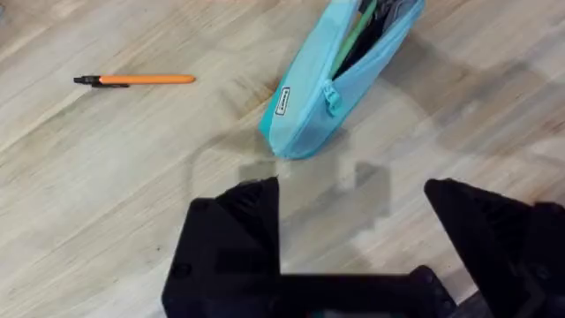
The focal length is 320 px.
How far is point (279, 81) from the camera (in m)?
0.407
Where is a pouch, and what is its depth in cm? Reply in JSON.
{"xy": [314, 100], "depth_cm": 31.5}
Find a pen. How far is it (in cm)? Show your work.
Location: (101, 80)
Edges: (74, 81), (193, 81)
Apparent span = 193 − 74 = 119 px
Real span ≈ 14.5 cm
Depth = focal length × real span / apparent span = 320 × 14.5 / 119 = 39.0 cm
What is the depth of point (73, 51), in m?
0.400
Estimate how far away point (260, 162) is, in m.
0.407
